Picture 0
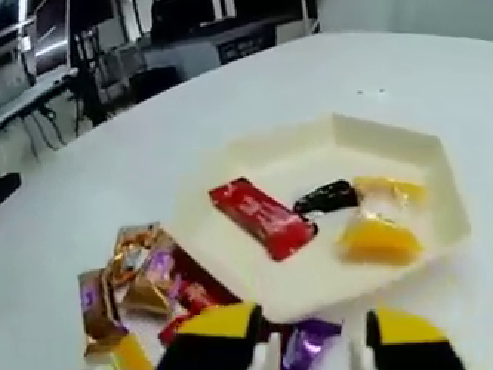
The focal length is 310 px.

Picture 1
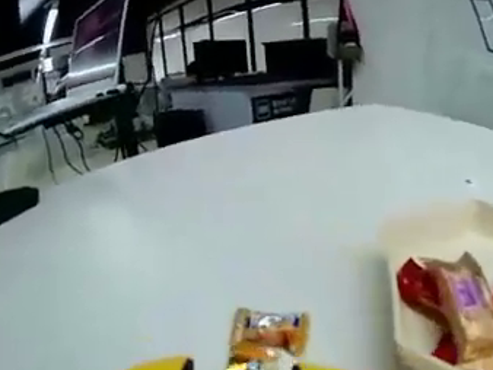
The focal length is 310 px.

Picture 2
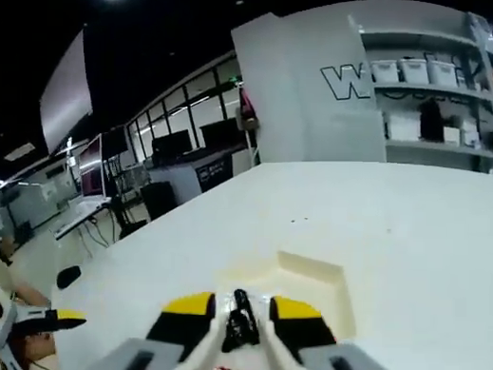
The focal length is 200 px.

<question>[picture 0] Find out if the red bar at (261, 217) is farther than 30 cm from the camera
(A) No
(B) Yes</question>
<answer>(A) No</answer>
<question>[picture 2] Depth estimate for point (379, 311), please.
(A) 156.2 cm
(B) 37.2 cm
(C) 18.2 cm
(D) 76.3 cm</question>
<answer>(C) 18.2 cm</answer>
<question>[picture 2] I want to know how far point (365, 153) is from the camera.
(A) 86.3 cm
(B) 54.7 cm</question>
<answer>(A) 86.3 cm</answer>
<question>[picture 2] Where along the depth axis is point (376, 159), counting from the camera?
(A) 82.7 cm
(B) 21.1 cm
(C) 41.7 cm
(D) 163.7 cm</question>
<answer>(A) 82.7 cm</answer>
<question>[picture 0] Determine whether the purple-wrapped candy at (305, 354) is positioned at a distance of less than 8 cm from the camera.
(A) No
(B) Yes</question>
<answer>(A) No</answer>
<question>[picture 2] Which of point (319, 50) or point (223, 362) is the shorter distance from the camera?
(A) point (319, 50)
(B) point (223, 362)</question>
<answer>(B) point (223, 362)</answer>
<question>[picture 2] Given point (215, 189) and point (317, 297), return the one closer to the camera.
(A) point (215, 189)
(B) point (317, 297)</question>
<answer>(B) point (317, 297)</answer>
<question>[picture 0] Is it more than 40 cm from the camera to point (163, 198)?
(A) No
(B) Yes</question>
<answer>(A) No</answer>
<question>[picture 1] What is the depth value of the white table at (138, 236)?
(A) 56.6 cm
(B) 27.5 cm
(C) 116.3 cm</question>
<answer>(B) 27.5 cm</answer>
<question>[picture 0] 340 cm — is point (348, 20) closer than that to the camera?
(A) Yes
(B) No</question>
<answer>(A) Yes</answer>
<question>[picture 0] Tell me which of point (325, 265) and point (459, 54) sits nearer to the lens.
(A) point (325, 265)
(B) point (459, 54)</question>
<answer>(A) point (325, 265)</answer>
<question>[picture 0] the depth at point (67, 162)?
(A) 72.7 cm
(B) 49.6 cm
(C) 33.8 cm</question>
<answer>(B) 49.6 cm</answer>
